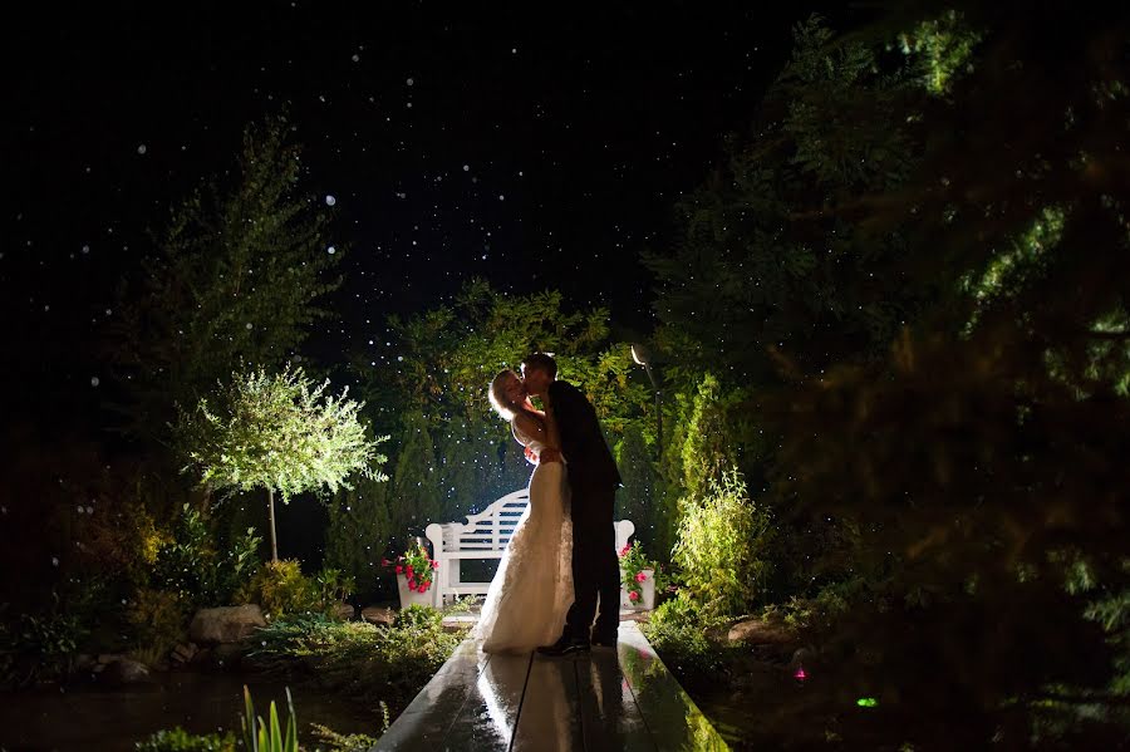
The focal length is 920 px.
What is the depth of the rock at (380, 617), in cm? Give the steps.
Edge pixels: (360, 614), (396, 618)
Actual size ≈ 39.6 cm
Size in pixels = √((396 - 360)² + (618 - 614)²) = 36 px
Depth = focal length × actual size / size in pixels = 920 × 39.6 / 36 = 1012.0 cm
